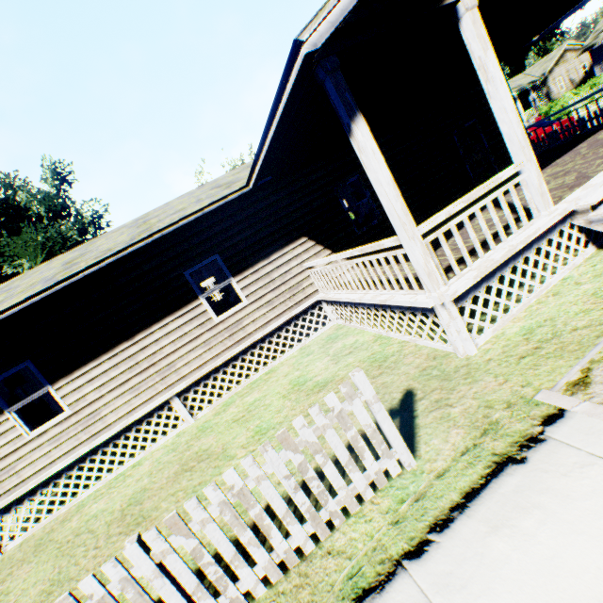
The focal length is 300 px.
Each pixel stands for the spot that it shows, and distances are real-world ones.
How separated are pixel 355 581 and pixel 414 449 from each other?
4.83 ft

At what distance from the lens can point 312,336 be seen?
914cm

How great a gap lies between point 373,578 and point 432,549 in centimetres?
55

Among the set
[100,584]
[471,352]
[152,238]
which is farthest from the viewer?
[152,238]

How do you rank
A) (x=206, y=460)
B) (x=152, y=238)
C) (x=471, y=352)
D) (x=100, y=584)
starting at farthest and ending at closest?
(x=152, y=238) → (x=206, y=460) → (x=471, y=352) → (x=100, y=584)

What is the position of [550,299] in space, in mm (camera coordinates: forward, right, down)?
(4746, 3923, -37)

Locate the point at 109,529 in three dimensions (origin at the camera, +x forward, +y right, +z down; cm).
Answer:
(554, -352, 419)

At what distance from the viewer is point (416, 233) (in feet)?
13.7

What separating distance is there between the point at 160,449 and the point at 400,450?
6.75m

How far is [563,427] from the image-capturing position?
2.78 metres

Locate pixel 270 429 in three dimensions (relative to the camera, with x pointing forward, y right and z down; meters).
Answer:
(5.71, -0.58, 2.42)

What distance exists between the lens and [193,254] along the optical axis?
803 cm

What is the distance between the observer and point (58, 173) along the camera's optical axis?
36.6 metres

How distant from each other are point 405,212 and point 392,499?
3451mm

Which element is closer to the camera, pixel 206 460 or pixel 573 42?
pixel 206 460

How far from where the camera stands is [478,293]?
4633mm

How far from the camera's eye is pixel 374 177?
13.2 ft

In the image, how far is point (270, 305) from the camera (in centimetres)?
868

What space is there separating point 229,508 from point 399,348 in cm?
416

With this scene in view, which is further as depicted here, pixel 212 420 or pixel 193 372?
pixel 193 372

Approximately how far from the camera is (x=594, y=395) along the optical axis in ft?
9.76

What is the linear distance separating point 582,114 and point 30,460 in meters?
35.5

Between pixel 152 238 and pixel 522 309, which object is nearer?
pixel 522 309
